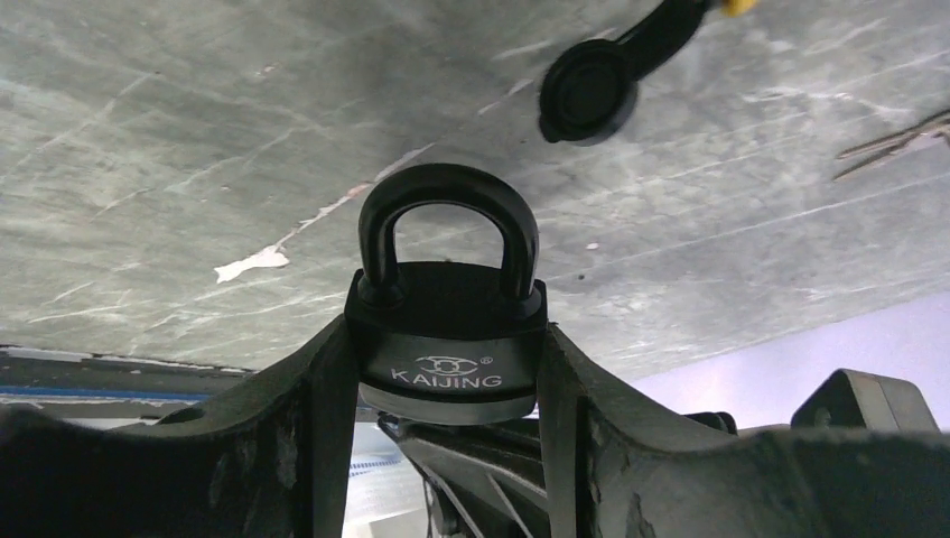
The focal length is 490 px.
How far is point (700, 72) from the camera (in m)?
0.14
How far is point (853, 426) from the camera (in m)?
0.16
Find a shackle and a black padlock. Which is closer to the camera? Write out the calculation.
Shackle: at (420, 185), depth ≈ 9.9 cm
Black padlock: at (446, 318), depth ≈ 12.7 cm
Compare the depths: 9.9 < 12.7
Closer to the camera: shackle
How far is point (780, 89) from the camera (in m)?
0.15
